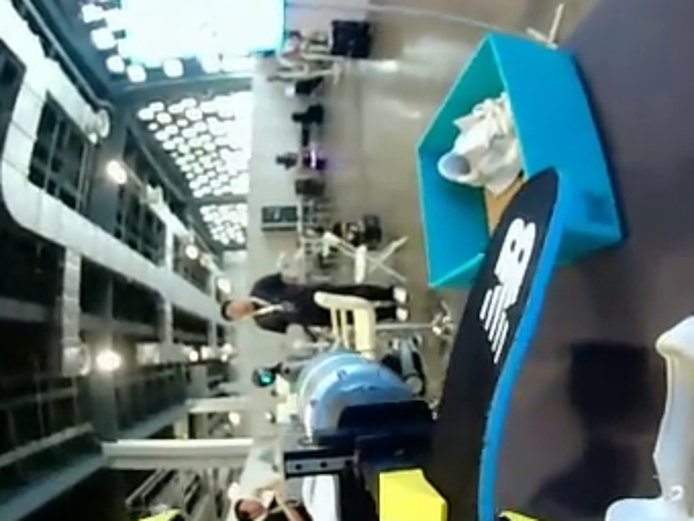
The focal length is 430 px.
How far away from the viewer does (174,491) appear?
646.6 centimetres

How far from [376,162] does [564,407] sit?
4.86 metres

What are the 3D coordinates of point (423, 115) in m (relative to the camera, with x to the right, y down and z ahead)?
(0.656, -1.300, 3.611)

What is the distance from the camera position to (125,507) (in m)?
5.84

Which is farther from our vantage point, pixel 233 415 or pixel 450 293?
pixel 233 415

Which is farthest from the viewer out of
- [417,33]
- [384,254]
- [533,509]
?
[384,254]

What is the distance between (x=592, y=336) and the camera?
51.9 cm

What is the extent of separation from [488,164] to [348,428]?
1.812 feet

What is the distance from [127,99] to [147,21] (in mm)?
6638

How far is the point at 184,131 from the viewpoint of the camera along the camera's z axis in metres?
7.31

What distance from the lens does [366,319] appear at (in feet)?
9.93

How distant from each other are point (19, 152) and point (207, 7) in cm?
444.8

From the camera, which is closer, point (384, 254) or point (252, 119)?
point (384, 254)

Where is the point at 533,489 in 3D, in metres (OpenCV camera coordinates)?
(0.331, 0.379, 0.617)

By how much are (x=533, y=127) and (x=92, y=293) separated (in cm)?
724.4

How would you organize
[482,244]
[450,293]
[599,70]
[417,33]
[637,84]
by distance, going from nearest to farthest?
1. [637,84]
2. [599,70]
3. [482,244]
4. [450,293]
5. [417,33]

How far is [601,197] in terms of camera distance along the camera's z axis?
0.47 metres

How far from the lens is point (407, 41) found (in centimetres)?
392.7

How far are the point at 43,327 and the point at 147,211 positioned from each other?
3045 mm

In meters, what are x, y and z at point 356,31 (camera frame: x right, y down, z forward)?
(0.129, -3.212, 5.371)

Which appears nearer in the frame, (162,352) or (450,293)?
(450,293)

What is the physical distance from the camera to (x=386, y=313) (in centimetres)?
419.1

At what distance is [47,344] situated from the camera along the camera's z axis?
514.0 cm
